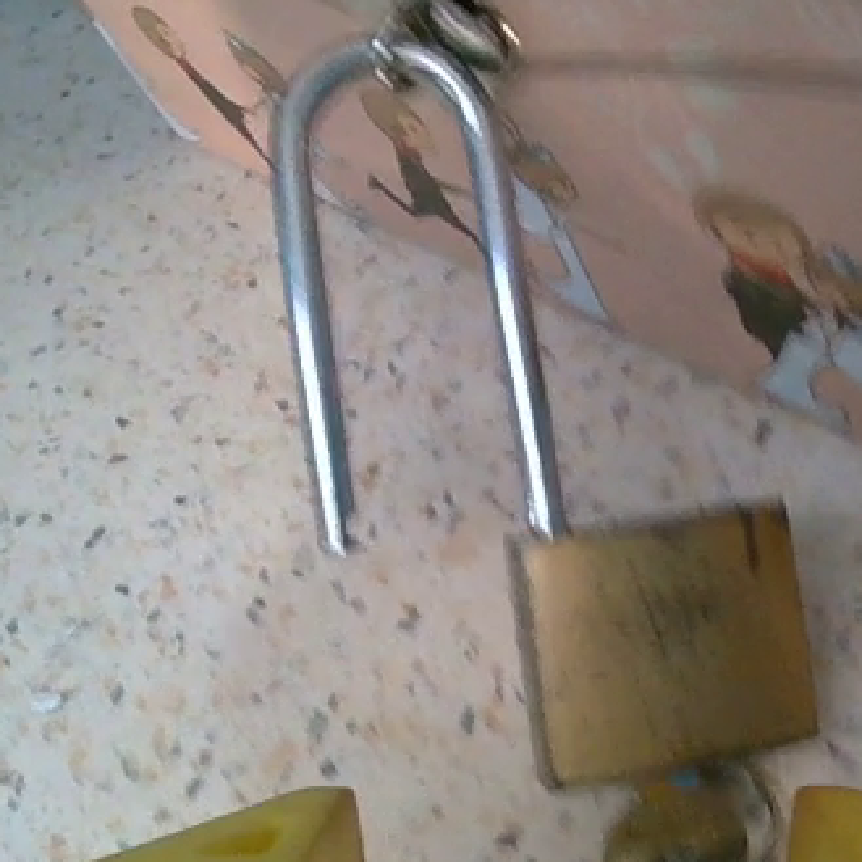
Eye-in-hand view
Suppose the image is cut in two down the middle and only the right piece is saved. Is the padlock at x=664, y=640 in the saved piece?
Answer:
yes
For a person standing where the camera is and facing the same way, which hand, left or right, is farther from the padlock at x=664, y=640?
Answer:
left
Is the key at x=685, y=837 closer to the image's right edge than to its left edge?
Answer:
yes
